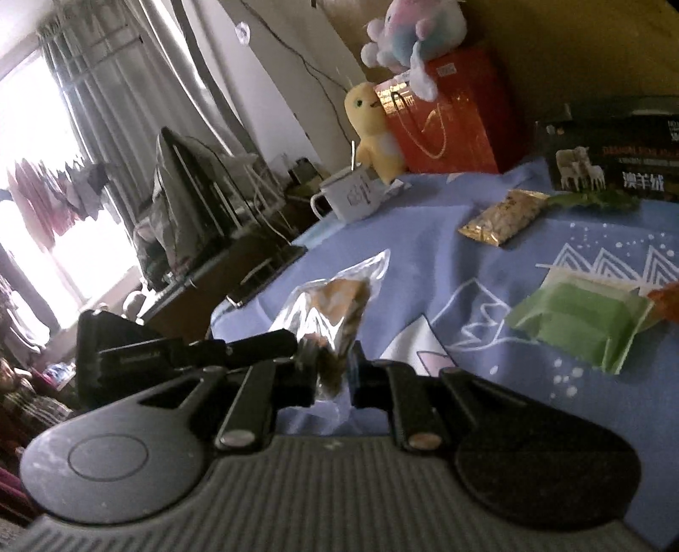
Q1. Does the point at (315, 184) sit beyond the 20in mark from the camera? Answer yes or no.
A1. yes

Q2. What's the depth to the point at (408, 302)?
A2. Approximately 275mm.

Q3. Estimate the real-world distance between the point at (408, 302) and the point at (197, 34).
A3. It comes to 1071mm.

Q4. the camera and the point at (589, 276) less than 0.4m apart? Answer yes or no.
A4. yes

